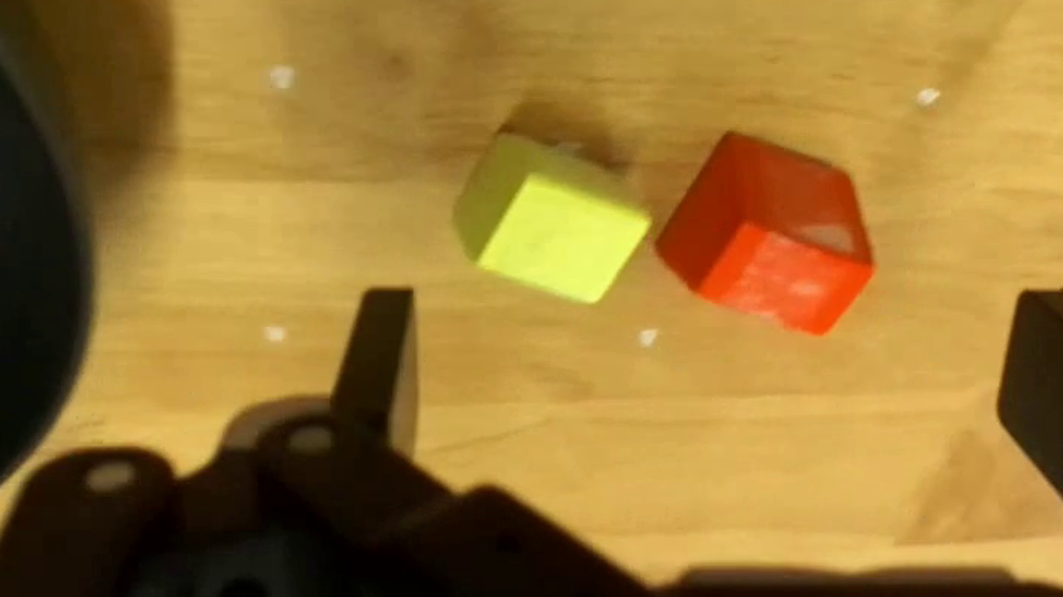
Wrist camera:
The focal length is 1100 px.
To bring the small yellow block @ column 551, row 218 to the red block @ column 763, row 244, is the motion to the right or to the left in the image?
right
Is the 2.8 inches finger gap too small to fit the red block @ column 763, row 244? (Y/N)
N
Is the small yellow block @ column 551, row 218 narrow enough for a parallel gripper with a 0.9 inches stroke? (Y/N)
N
